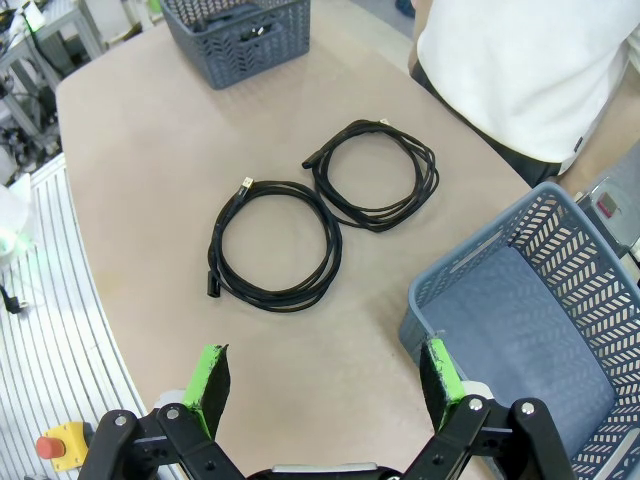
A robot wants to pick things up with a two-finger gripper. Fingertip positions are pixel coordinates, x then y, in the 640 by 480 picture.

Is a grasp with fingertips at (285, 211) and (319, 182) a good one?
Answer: No

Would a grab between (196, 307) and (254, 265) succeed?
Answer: Yes

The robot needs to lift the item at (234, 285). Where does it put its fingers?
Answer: [[195, 260], [249, 265]]

